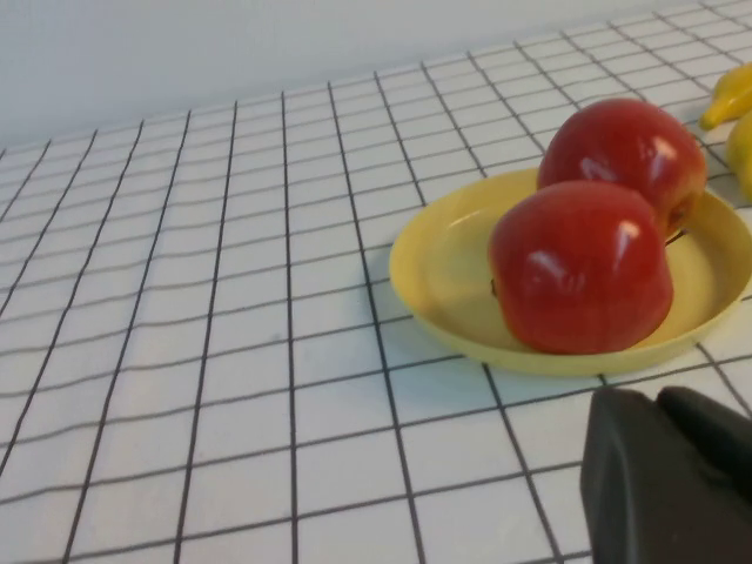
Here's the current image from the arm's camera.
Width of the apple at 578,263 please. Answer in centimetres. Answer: 6.9cm.
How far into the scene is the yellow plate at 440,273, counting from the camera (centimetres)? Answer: 40.8cm.
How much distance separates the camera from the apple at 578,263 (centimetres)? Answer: 28.2cm.
